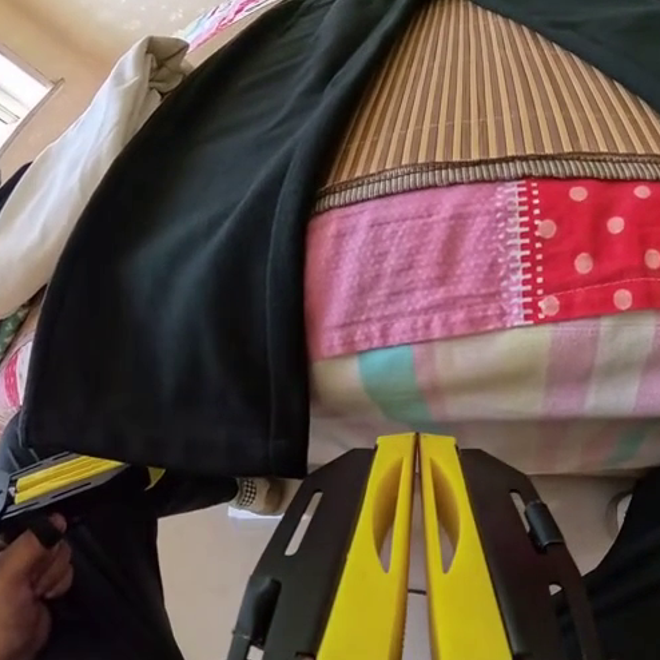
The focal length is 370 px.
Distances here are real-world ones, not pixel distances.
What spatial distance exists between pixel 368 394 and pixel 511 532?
129 millimetres

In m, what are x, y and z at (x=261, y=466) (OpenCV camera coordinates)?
(-0.039, 0.071, 0.192)

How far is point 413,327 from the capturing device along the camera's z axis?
0.545ft

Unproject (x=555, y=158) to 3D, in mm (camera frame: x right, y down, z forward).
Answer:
(92, -82, 142)

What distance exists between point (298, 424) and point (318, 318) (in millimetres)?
55

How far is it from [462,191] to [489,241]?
27 millimetres

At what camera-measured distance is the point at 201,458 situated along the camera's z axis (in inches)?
7.99

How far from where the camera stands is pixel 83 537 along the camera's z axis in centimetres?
28.7

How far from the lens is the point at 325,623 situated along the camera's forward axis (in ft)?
0.178

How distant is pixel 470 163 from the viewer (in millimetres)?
158

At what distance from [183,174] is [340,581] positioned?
333 millimetres

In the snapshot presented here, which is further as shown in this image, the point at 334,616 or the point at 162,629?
the point at 162,629

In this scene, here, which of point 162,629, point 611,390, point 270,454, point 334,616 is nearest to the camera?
point 334,616

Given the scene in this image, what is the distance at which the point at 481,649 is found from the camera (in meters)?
0.043

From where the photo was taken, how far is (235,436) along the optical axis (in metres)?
0.199

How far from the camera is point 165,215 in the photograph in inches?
11.01

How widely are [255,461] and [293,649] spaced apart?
148 millimetres

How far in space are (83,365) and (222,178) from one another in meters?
0.157

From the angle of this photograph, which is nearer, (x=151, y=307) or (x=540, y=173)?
(x=540, y=173)

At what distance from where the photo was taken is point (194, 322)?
0.214 meters

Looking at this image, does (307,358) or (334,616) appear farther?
(307,358)

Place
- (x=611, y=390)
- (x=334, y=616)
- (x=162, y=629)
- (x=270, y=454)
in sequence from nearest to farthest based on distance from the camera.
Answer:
1. (x=334, y=616)
2. (x=611, y=390)
3. (x=270, y=454)
4. (x=162, y=629)

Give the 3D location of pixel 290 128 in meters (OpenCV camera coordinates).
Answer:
(-0.032, -0.146, 0.262)
